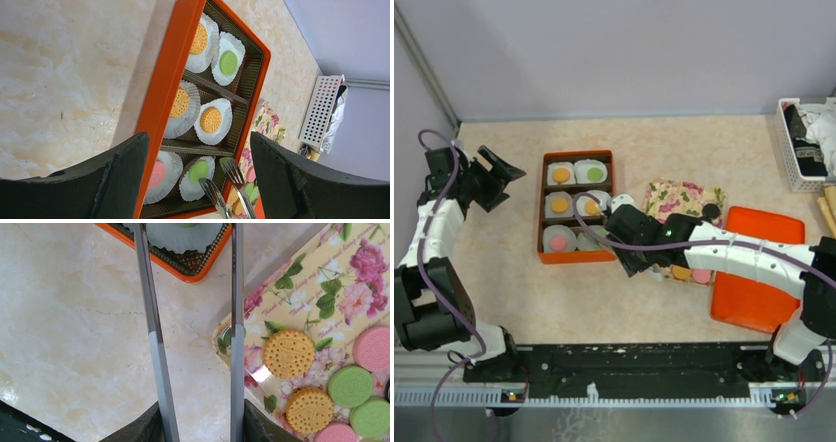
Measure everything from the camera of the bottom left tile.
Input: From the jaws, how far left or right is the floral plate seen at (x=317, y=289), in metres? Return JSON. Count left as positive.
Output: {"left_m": -0.102}
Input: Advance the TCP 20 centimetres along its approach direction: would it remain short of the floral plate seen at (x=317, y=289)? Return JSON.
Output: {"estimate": false}
